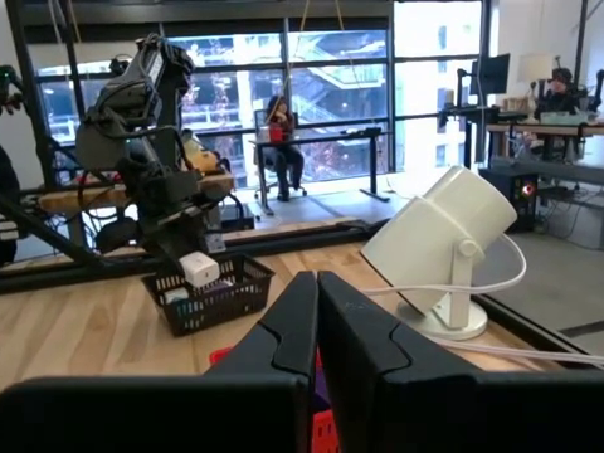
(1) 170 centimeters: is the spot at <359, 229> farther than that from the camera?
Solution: no
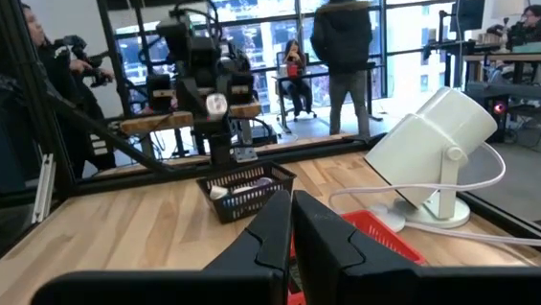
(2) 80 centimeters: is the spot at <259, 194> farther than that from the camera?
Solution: no
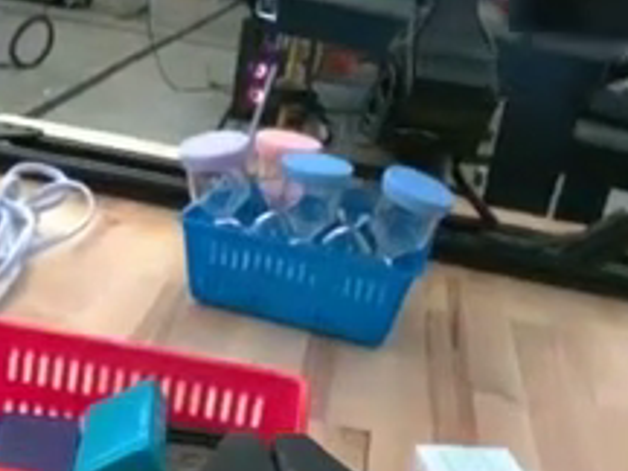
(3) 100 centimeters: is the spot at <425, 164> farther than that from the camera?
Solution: no
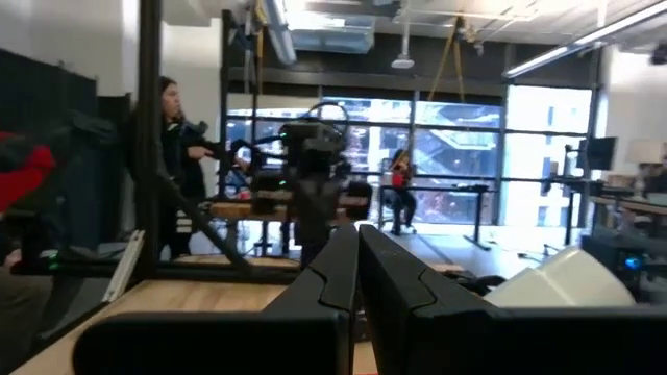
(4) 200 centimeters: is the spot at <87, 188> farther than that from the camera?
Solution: yes
